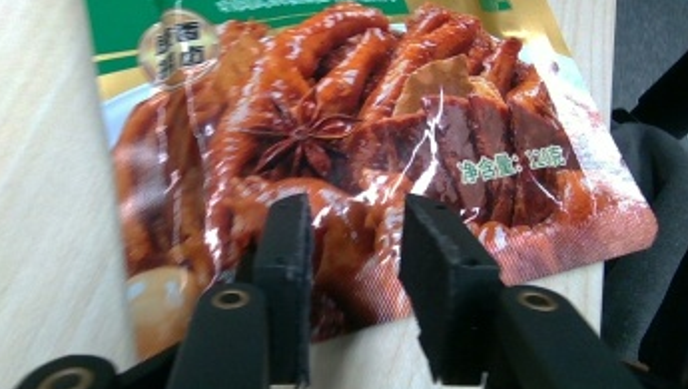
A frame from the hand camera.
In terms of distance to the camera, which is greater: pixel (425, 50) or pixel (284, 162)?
Pixel (425, 50), it's more distant.
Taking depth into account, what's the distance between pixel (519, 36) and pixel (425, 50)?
Best guess: 4.1 cm.
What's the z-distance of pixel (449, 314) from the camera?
Estimated at 7.3 cm.
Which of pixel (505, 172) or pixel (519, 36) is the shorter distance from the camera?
That would be pixel (505, 172).
